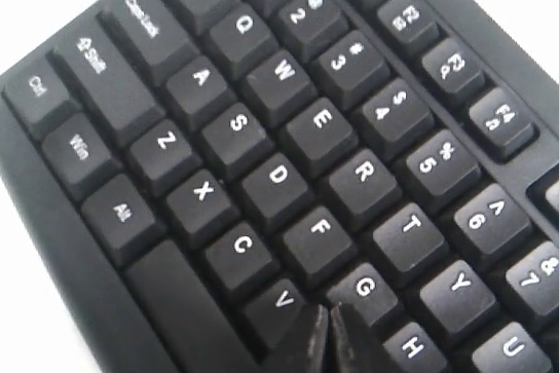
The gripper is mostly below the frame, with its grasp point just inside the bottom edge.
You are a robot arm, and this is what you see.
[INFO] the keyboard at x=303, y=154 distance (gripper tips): 5.7 cm
